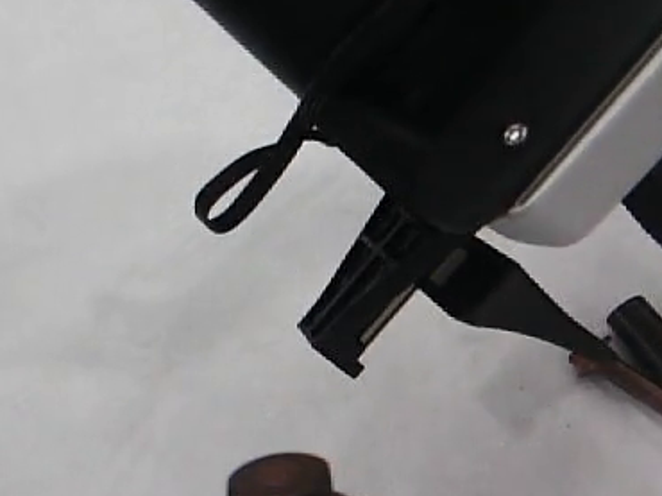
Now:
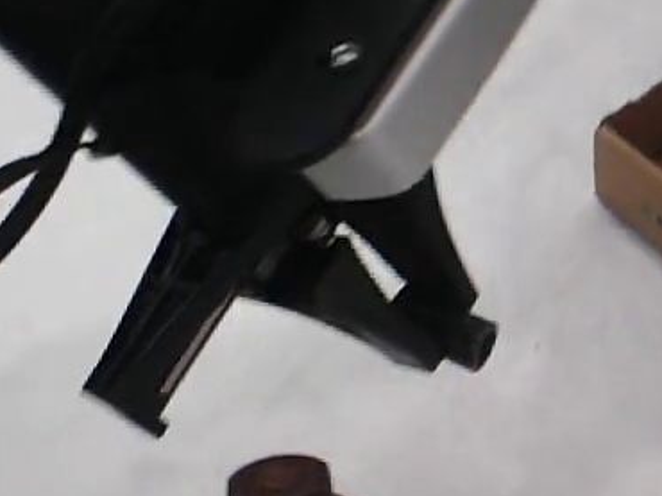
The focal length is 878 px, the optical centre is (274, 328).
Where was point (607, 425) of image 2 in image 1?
[585, 291]
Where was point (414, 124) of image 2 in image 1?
moved
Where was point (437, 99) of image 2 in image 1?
moved
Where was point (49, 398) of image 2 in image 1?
[8, 220]
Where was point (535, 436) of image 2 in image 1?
hidden
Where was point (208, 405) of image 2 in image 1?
[177, 241]
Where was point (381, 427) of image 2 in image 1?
hidden
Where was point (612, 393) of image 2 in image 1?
[595, 259]
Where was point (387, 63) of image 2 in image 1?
moved
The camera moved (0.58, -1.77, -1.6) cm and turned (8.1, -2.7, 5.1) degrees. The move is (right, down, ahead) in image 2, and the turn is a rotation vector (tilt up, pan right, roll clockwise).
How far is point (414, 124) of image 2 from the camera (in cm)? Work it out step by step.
In image 1: it moved, so can't triangulate
Depth ≈ 14.1 cm
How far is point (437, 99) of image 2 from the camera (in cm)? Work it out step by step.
In image 1: it moved, so can't triangulate
Depth ≈ 14.4 cm
